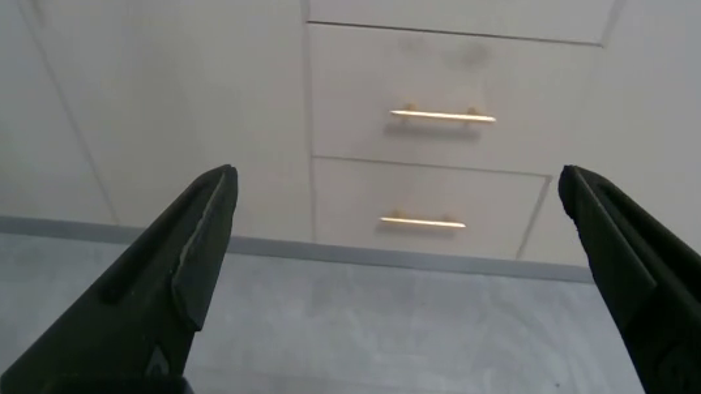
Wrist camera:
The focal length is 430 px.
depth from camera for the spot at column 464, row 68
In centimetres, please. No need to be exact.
About 60cm
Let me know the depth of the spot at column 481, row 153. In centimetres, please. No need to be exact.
About 69cm
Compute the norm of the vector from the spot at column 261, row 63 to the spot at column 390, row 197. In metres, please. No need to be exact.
About 0.32m
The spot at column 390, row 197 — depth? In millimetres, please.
About 771mm
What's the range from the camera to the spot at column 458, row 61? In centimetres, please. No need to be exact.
About 59cm
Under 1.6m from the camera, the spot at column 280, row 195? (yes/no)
Yes
